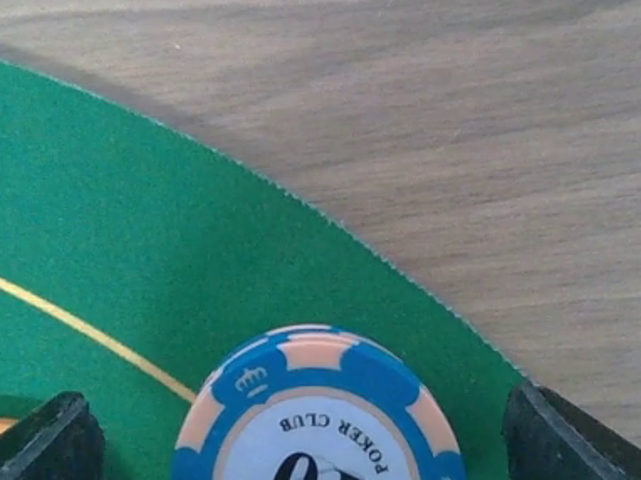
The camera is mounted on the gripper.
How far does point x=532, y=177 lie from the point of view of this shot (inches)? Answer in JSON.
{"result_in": 4.2}
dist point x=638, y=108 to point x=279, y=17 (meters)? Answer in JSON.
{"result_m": 0.062}
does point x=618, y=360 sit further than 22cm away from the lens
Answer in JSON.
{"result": false}
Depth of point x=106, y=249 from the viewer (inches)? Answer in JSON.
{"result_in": 4.4}
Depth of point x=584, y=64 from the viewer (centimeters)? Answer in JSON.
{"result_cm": 10.8}
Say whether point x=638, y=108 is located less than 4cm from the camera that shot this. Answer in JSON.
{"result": false}
